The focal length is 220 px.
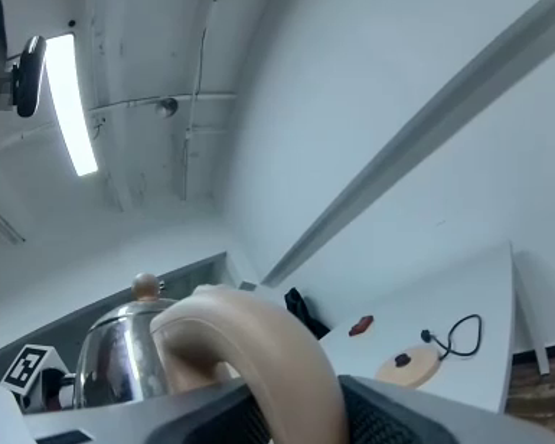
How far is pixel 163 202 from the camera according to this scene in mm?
3002

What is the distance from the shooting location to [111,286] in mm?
2196

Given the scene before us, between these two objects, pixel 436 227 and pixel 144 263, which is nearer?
pixel 436 227

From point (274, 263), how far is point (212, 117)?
1674 mm

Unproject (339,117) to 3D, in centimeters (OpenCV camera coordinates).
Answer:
(35.0, -63.2, 124.2)

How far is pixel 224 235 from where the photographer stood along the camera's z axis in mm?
3057

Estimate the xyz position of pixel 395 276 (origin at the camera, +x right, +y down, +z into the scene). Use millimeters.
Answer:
(789, 343, 1290)

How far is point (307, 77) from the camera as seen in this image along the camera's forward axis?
1.357m

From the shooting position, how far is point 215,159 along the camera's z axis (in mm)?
2820

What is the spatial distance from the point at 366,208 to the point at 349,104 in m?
0.647

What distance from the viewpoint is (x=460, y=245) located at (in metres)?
0.913

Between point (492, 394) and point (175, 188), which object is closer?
point (492, 394)

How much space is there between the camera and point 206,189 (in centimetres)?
322.6

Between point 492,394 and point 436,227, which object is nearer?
point 492,394

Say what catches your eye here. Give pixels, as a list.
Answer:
- beige handle (274, 395)

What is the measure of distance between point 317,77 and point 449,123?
82.7cm

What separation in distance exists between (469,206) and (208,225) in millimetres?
2918

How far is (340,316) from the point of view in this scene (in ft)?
6.062
